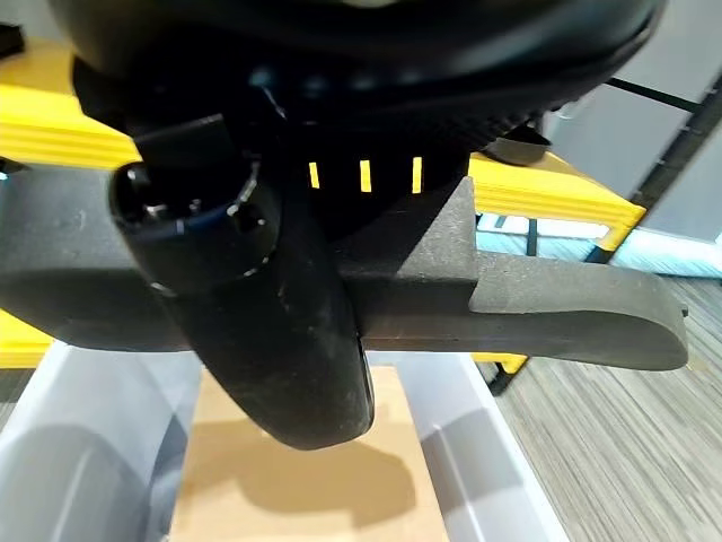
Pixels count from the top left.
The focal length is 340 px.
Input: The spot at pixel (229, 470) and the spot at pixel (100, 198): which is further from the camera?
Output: The spot at pixel (229, 470)
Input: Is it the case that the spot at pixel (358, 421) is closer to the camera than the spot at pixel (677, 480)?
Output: Yep
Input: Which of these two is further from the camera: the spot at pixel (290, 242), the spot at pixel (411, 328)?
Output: The spot at pixel (411, 328)
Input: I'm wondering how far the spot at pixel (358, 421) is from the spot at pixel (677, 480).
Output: 1.149 m
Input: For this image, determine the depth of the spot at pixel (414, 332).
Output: 0.100 m
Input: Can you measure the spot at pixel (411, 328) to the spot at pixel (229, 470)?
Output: 0.332 m
